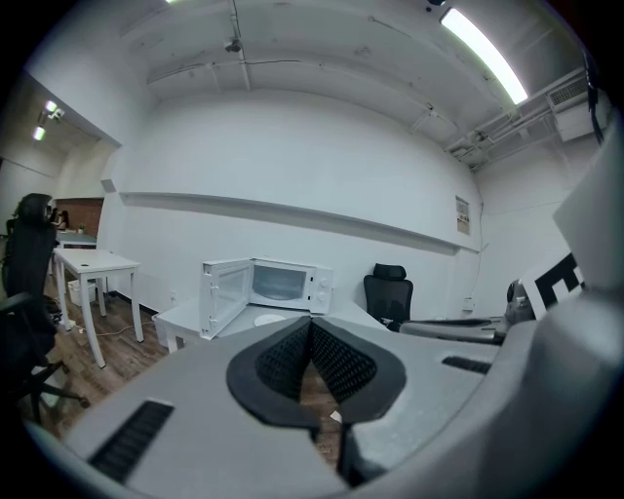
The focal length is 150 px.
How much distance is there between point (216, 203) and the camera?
1.372 meters

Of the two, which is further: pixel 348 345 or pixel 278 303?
pixel 278 303

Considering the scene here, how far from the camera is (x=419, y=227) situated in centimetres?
156.6

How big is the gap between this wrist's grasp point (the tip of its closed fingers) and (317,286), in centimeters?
65.4

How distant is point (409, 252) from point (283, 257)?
1.555m

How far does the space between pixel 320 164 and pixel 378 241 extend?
41.86 inches

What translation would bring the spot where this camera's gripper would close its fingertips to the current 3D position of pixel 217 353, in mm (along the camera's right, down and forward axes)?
(-54, -2, -54)

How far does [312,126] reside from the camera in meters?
1.389

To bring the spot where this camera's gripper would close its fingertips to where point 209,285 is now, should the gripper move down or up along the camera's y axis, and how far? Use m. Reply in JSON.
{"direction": "down", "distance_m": 0.056}

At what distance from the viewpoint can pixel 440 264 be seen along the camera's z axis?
1773 mm

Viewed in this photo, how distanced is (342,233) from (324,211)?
325 mm

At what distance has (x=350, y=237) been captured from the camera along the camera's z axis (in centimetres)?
156.6

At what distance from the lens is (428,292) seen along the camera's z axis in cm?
173.3

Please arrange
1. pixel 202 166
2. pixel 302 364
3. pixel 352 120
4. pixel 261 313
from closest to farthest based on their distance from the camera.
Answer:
pixel 302 364
pixel 261 313
pixel 202 166
pixel 352 120

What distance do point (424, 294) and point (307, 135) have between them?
250.5cm

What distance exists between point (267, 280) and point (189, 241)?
1.097 meters

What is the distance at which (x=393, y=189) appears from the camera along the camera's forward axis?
4.976 ft

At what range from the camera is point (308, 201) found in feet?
4.448

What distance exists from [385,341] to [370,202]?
5.252 feet

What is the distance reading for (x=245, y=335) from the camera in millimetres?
77

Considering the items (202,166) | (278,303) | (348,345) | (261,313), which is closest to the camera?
(348,345)

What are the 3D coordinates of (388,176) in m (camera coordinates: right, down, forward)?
(0.895, -0.835, 1.514)

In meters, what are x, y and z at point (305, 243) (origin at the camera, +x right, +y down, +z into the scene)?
(-0.064, -0.050, 1.498)

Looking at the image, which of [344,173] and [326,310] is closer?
[326,310]

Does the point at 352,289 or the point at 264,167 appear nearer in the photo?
the point at 264,167

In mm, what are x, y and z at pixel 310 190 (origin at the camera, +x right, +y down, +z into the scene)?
(-13, -554, 1361)

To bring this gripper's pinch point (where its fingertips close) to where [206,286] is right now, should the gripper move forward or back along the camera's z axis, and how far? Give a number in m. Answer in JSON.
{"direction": "forward", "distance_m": 0.262}
